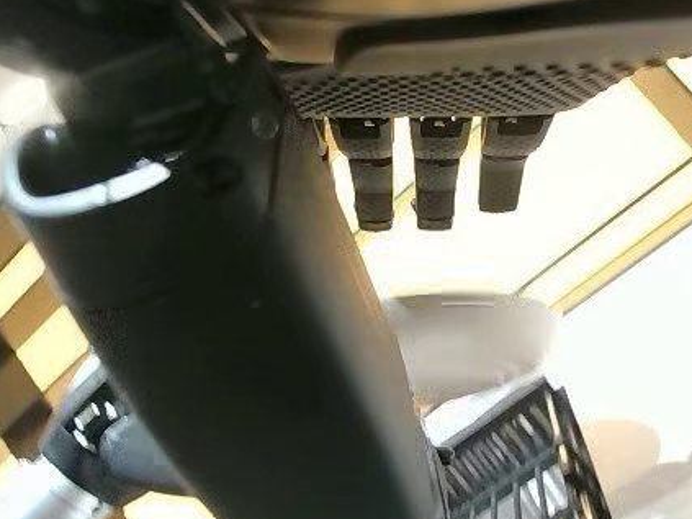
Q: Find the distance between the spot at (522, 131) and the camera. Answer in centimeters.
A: 12.4 cm
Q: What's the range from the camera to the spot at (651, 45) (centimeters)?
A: 5.7 cm
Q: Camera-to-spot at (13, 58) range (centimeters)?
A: 5.5 cm
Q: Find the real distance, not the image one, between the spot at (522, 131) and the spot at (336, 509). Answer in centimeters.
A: 9.8 cm
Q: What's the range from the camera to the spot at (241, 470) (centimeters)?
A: 7.0 cm
